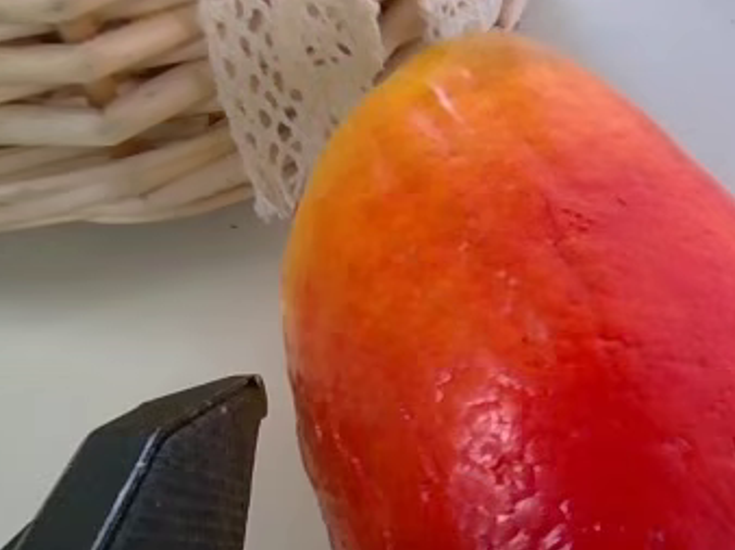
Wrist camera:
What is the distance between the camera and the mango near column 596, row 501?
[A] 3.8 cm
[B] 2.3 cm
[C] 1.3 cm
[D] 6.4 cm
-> D
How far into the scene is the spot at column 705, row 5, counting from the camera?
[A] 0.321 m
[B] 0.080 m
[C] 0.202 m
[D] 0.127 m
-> C
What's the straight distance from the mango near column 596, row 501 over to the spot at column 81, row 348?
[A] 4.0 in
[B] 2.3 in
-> A
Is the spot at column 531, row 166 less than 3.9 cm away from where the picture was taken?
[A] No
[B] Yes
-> A
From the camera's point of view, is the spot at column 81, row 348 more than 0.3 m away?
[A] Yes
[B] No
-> B
